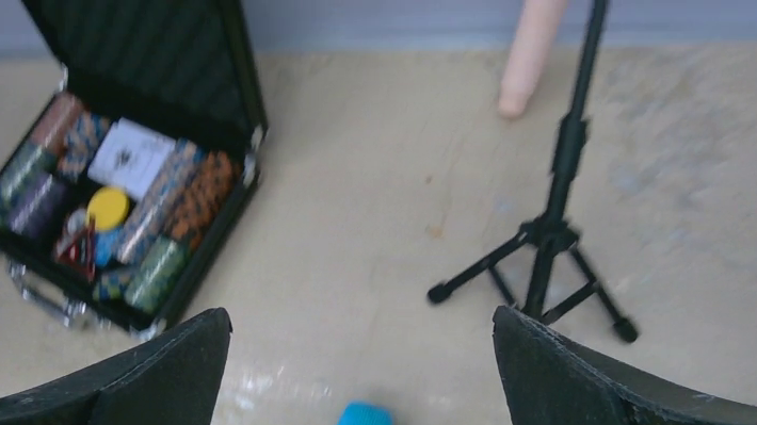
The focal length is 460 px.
Are my finger tips less than 800 mm off from the pink microphone?
Yes
would 200 mm of forward travel leave the gripper short of the tripod stand at pixel (547, 233)
No
How far left or right of the fingertips is the tripod stand at pixel (547, 233)?
The left/right displacement of the tripod stand at pixel (547, 233) relative to the tool tip is 129 mm right.
